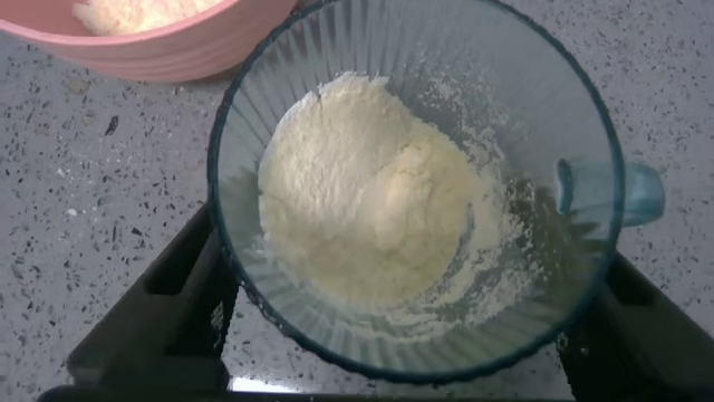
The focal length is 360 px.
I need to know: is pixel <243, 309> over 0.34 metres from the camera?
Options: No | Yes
No

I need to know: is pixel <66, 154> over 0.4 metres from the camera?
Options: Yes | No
No

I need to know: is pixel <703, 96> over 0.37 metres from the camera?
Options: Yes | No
No

